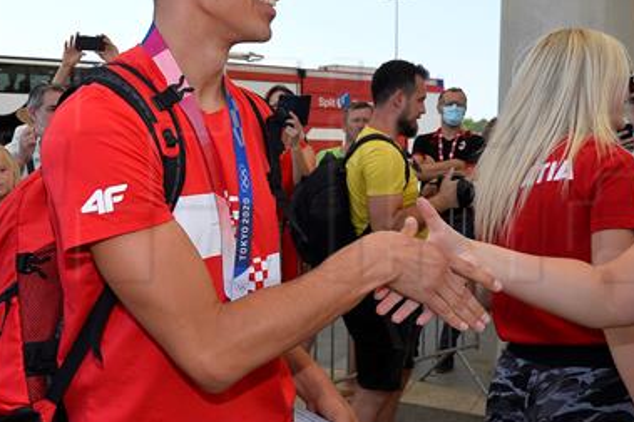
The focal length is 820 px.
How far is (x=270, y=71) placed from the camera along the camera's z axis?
23034mm

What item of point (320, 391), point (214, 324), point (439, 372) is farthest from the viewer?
point (439, 372)

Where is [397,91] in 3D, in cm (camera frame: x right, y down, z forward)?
(46, -71, 491)

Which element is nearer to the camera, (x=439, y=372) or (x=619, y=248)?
(x=619, y=248)

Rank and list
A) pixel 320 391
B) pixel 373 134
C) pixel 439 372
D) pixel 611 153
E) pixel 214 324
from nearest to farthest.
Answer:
pixel 214 324, pixel 320 391, pixel 611 153, pixel 373 134, pixel 439 372

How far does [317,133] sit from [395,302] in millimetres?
21740

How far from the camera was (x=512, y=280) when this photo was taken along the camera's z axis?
225 centimetres

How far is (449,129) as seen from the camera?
829cm

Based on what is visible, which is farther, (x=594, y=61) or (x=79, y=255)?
(x=594, y=61)

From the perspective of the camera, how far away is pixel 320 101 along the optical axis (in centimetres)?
2385

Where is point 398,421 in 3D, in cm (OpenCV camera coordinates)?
(54, 142, 576)

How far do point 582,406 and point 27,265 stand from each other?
166cm

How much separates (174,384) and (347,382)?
15.9ft

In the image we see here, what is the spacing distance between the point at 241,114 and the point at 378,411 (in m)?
2.84

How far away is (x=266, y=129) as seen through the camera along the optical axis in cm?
212

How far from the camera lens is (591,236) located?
101 inches

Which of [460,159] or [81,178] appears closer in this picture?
[81,178]

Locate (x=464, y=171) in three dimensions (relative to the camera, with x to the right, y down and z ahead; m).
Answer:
(1.32, -0.37, 7.71)

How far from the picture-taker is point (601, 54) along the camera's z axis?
2707mm

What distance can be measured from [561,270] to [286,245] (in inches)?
74.9

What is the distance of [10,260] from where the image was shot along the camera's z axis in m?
1.96

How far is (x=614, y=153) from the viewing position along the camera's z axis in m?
2.59

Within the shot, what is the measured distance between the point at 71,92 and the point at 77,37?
11.0ft
